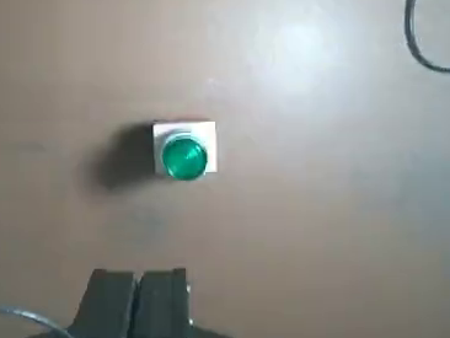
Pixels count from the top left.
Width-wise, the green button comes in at 2.4 centimeters.
